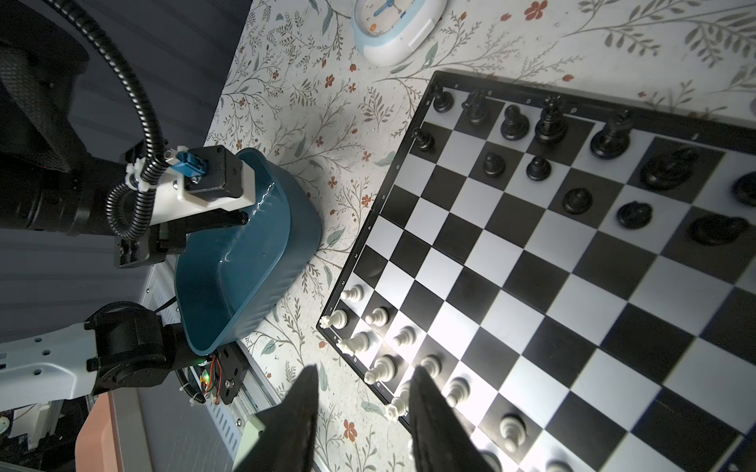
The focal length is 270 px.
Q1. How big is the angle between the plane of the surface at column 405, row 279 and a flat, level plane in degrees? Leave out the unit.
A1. 1

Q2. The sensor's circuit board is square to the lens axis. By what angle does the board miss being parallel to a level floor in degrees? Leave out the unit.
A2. 31

